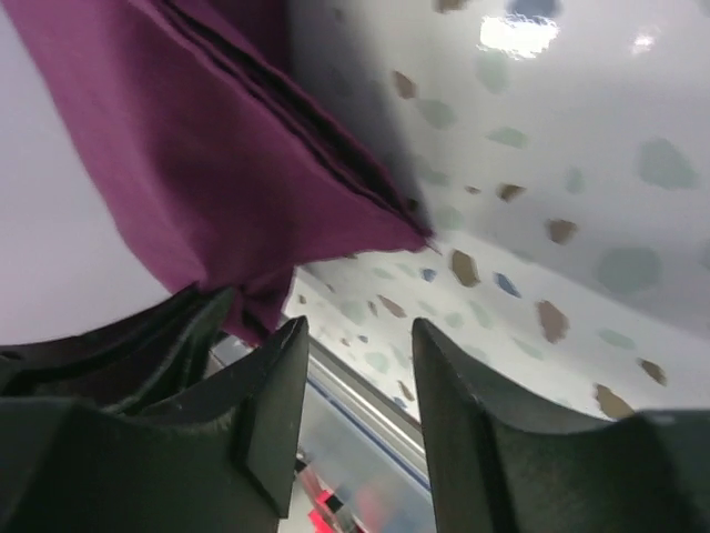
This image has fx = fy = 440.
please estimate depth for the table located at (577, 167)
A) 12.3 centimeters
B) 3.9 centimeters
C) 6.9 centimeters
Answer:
A)
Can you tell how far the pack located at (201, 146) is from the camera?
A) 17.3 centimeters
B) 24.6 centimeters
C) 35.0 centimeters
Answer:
A)
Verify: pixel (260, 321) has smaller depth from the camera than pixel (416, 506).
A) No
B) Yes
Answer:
B)
